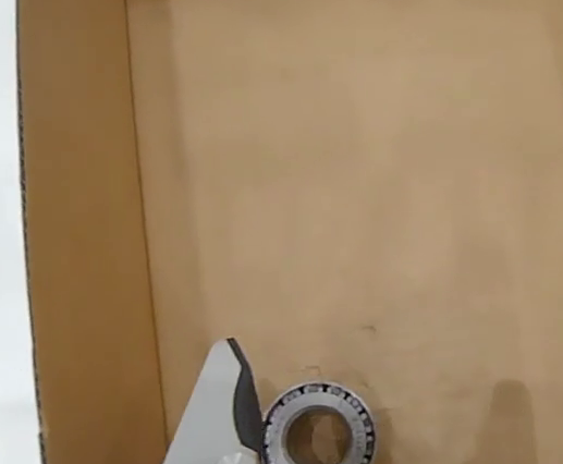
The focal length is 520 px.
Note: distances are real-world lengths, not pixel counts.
Euclidean distance the point at [31, 130] to the point at [157, 400] ... 8.6 cm.
distant one of the point at [534, 159], the point at [31, 130] ... The point at [534, 159].
camera-to-point at [99, 137] distance ... 19.3 cm.
camera depth of the small steel bearing at [322, 438] ... 16.6 cm.
the point at [498, 98] camera distance ... 19.6 cm.
the small steel bearing at [322, 438] to the point at [31, 233] straight line ... 9.9 cm.
camera depth of the point at [31, 233] ... 14.6 cm.
distance camera to the point at [47, 98] ... 17.0 cm.
